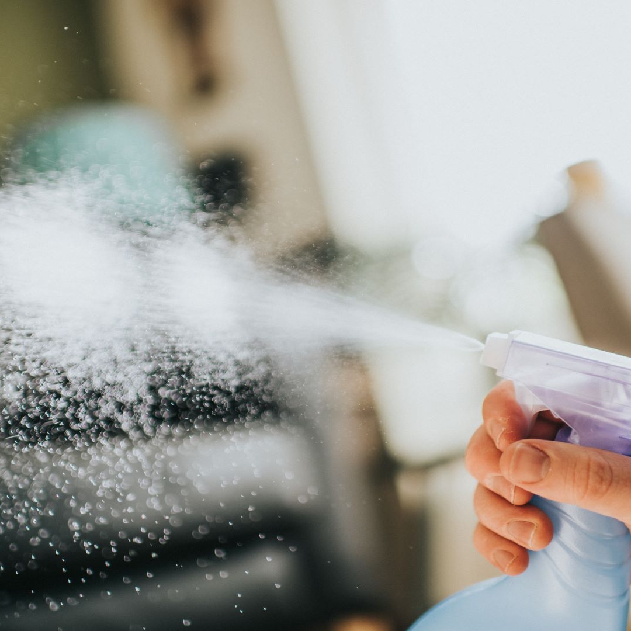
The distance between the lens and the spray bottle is 10.3 inches.
